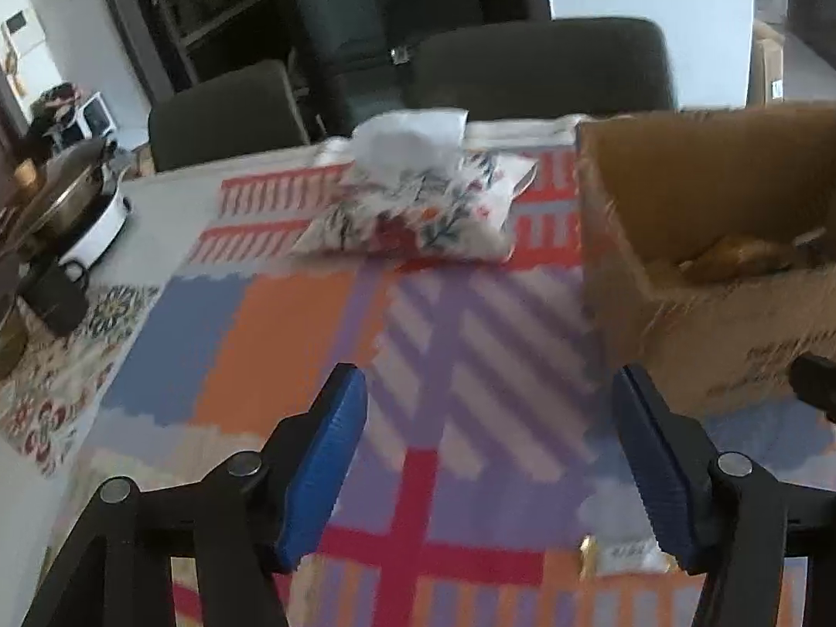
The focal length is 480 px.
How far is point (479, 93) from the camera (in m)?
0.643
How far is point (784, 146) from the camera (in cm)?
29.5
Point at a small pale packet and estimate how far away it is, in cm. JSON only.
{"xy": [630, 557], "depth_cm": 22.6}
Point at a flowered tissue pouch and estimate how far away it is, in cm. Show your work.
Pixel: (418, 211)
Edge pixels: (412, 255), (417, 109)
Size in pixels = √((417 − 412)² + (255 − 109)²) = 146 px
Physical size ≈ 13.5 cm
Distance = focal length × physical size / size in pixels = 480 × 13.5 / 146 = 44.4 cm
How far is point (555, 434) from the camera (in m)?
0.302
